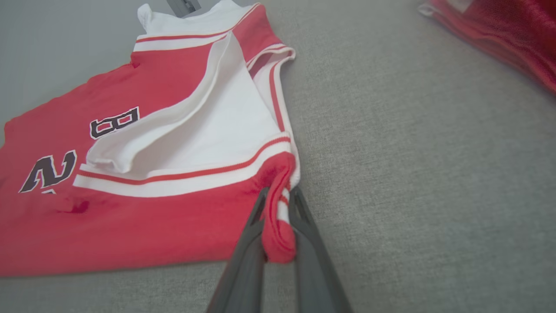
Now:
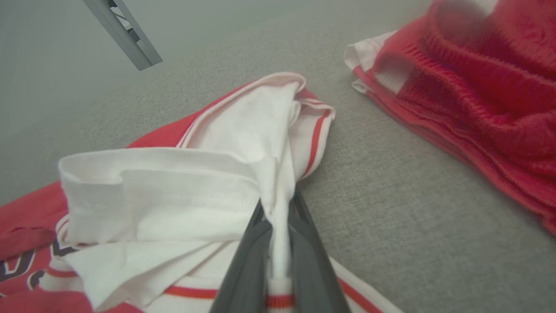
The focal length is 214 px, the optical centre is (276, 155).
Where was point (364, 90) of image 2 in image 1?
[430, 13]
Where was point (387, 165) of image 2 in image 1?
[452, 70]
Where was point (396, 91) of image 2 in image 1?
[462, 10]
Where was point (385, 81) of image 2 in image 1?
[453, 1]
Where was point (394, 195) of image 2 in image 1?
[458, 90]
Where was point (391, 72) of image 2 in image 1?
out of view
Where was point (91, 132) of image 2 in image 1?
hidden
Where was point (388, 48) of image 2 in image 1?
out of view
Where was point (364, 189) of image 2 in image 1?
[431, 87]
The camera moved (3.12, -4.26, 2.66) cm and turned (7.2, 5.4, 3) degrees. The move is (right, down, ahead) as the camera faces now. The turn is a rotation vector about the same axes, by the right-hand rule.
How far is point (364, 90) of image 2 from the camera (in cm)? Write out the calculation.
In image 1: (430, 13)
Lens distortion: too large to triangulate
Depth ~ 13.8 cm
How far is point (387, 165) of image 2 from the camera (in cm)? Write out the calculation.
In image 1: (452, 70)
Lens distortion: too large to triangulate
Depth ~ 10.6 cm
